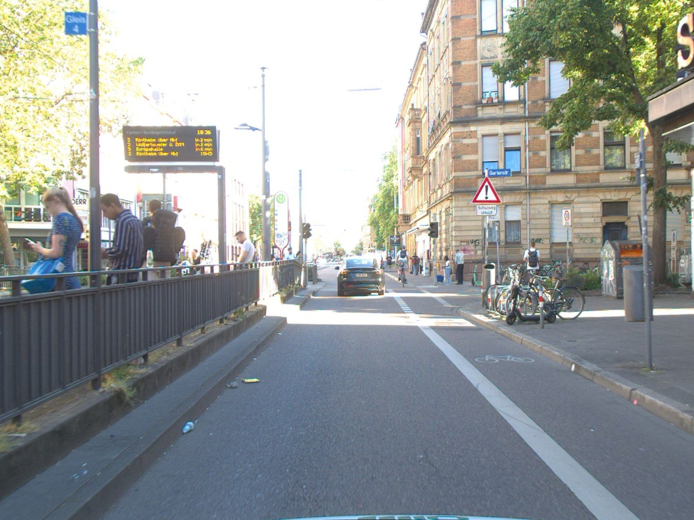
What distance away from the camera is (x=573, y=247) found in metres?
37.1

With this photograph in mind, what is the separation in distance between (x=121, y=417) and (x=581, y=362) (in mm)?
6146

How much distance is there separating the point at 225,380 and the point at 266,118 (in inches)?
504

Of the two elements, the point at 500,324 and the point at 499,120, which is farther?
the point at 499,120

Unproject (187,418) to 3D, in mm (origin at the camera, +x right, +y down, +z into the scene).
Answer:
(-1436, 1364, 6402)

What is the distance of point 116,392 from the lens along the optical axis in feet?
19.6

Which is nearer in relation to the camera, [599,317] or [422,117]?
[599,317]

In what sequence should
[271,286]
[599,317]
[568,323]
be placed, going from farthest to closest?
1. [271,286]
2. [599,317]
3. [568,323]

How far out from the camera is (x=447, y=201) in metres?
41.3

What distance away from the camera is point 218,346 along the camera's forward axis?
1039 cm

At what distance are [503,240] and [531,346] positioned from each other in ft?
87.7

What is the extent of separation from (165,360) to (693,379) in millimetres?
5853

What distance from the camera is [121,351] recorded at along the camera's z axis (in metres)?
6.58

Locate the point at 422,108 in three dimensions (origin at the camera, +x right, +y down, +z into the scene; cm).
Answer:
(594, -1137, 5494)

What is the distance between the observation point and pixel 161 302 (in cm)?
795

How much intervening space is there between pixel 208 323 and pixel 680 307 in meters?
12.7

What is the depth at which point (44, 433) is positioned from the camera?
15.2 ft

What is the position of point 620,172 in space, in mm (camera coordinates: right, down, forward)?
(14155, -4333, 35711)

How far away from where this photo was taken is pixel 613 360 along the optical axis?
924 centimetres

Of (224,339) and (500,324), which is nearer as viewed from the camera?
(224,339)

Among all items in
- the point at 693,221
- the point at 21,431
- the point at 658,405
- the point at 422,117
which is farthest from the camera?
the point at 422,117

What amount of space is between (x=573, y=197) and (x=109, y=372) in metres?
34.1

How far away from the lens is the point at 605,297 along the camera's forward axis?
22523 mm
